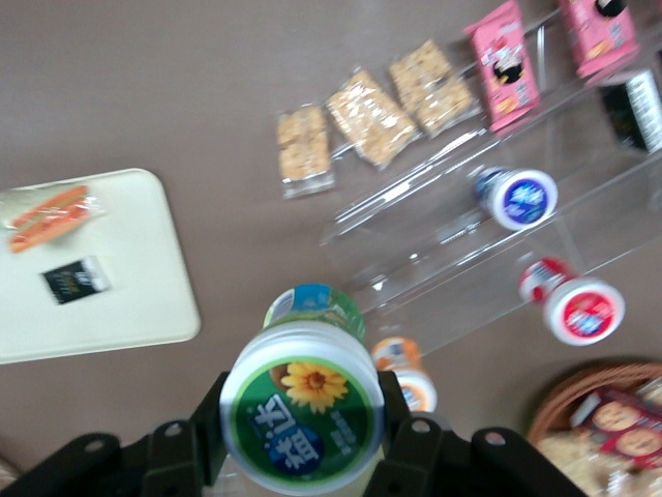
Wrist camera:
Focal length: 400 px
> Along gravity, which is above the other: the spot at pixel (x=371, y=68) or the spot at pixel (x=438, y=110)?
The spot at pixel (x=438, y=110)
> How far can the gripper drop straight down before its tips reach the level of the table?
41.0 centimeters
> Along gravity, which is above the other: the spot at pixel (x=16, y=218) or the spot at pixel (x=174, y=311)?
The spot at pixel (x=16, y=218)
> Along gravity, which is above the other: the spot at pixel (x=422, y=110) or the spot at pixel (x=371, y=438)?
The spot at pixel (x=371, y=438)
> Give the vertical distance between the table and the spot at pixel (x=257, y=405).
43.7 centimeters
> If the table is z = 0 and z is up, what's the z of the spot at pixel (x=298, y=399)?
43.6 centimeters
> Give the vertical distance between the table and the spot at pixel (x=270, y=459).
44.0 centimeters
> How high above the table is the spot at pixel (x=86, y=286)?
2.6 centimeters
